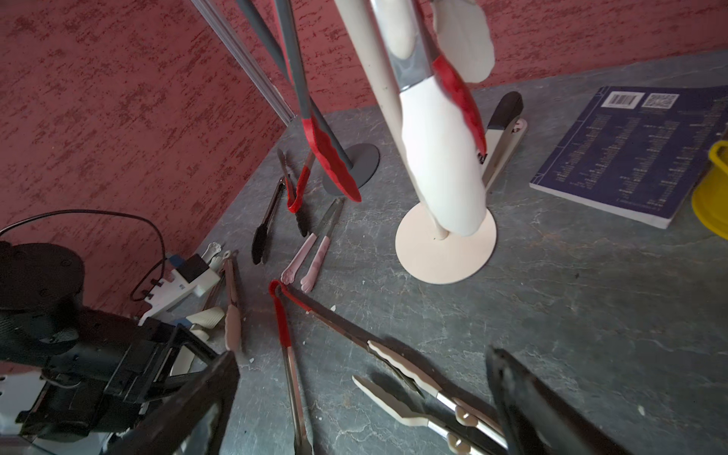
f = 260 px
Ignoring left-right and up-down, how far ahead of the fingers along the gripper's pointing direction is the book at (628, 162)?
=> about 23.6 cm
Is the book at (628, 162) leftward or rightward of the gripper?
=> right
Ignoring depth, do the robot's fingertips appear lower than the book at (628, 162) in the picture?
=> yes
